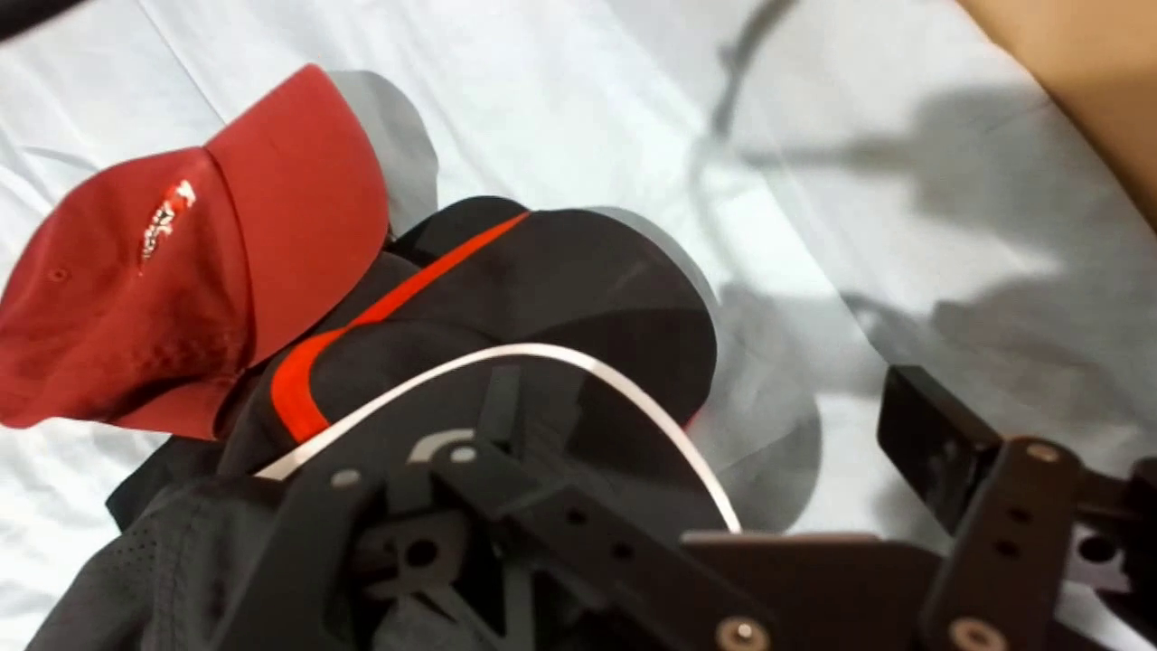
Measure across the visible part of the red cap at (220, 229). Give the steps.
Real size ≈ 19.9 cm
Endpoints: (44, 419), (342, 99)
Size in pixels = √((342 − 44)² + (419 − 99)²) = 437 px
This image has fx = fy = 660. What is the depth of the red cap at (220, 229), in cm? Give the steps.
Distance from the camera = focal length × real size ÷ size in pixels = 660 × 19.9 ÷ 437 = 30.1 cm
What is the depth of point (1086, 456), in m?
0.242
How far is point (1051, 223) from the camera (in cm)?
24.7
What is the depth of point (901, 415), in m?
0.152
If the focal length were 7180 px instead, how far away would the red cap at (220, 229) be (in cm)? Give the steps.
Distance from the camera = focal length × real size ÷ size in pixels = 7180 × 19.9 ÷ 437 = 327.0 cm
